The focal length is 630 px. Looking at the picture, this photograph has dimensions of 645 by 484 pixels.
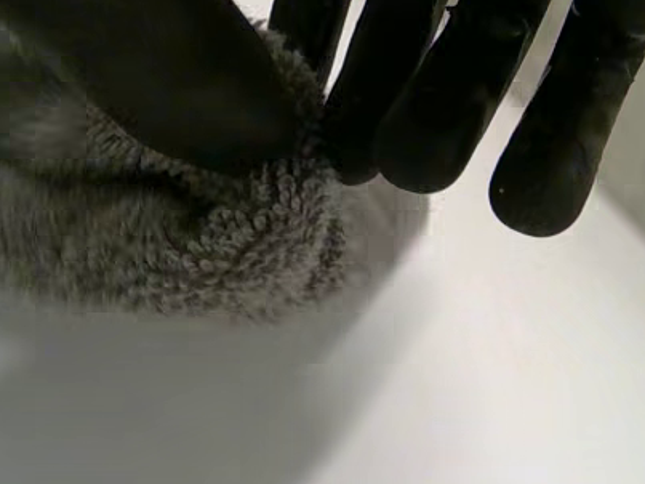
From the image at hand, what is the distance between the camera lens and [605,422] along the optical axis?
325mm

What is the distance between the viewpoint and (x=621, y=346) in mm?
401

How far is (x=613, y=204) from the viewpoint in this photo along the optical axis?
1.986 feet

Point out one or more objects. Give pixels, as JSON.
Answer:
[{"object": "towel", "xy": [71, 220]}]

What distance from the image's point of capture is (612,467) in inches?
11.87

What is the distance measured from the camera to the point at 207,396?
0.625 feet

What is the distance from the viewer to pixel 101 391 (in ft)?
0.562

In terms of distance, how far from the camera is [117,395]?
0.173 meters
